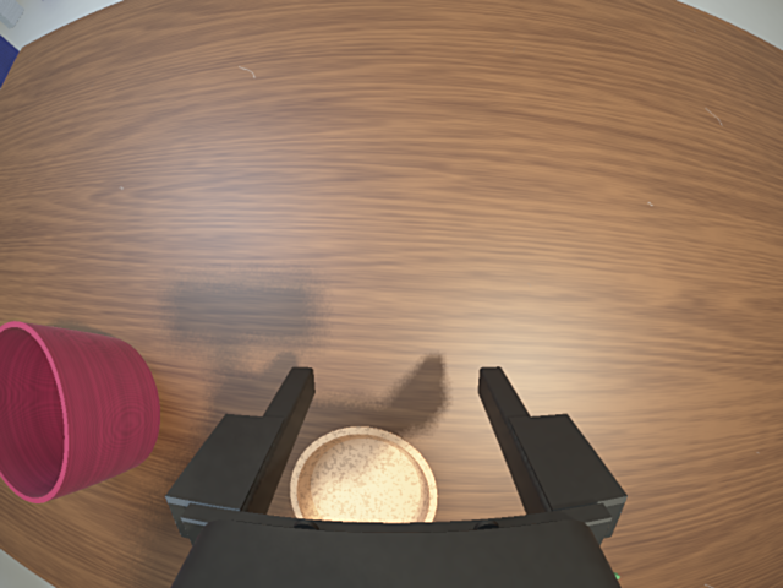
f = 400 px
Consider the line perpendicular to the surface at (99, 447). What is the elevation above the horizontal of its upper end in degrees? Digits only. 1
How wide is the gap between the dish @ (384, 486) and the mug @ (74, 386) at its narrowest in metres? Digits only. 0.09
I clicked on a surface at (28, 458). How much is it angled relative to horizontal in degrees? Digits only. 89
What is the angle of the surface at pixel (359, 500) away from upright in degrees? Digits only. 90
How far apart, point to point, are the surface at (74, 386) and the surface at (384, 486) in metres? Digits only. 0.17
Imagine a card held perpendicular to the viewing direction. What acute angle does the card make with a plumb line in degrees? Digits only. 81
